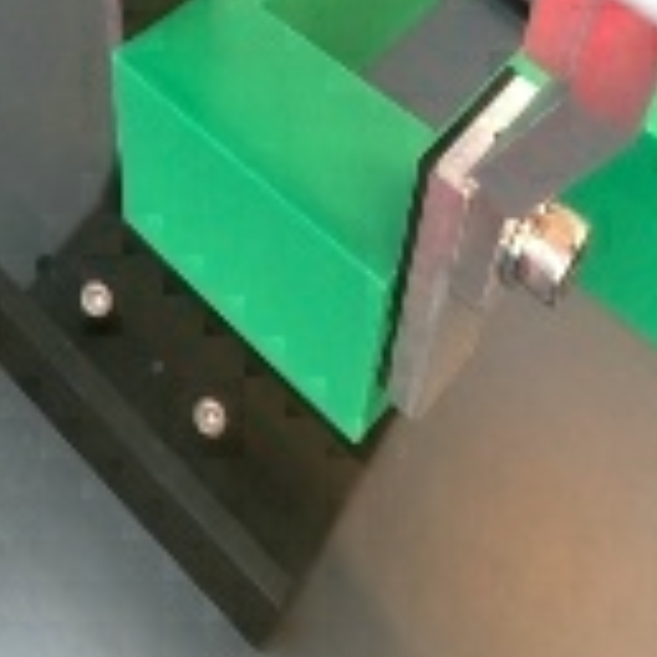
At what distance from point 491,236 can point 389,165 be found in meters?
0.033

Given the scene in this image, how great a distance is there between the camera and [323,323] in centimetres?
14.0

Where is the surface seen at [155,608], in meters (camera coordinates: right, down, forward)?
(-0.055, 0.067, 0.246)

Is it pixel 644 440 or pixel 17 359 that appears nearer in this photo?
pixel 17 359

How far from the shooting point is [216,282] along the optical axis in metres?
0.157

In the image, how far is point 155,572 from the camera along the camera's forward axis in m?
0.250

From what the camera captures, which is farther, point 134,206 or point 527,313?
point 527,313

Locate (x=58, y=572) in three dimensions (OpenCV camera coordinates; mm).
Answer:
(-86, 58, 243)

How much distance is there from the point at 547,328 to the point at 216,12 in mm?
189

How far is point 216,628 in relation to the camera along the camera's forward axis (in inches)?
9.75

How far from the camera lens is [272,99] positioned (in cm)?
14.8

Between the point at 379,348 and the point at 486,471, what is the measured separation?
0.161m

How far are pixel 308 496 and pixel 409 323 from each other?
139mm

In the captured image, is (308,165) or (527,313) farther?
(527,313)

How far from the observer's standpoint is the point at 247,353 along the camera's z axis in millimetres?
275

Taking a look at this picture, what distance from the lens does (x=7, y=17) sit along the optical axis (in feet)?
1.030

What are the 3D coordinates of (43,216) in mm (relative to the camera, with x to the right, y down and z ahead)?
(-105, -31, 286)

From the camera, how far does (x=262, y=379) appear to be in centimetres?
27.3

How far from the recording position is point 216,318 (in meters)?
0.278

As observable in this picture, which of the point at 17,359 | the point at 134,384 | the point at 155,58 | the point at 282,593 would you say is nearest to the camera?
the point at 155,58

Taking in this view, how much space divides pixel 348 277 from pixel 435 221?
2.0 cm

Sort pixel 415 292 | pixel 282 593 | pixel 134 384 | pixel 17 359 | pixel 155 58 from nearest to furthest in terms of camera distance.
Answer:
pixel 415 292, pixel 155 58, pixel 282 593, pixel 17 359, pixel 134 384

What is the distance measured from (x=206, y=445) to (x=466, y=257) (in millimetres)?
158
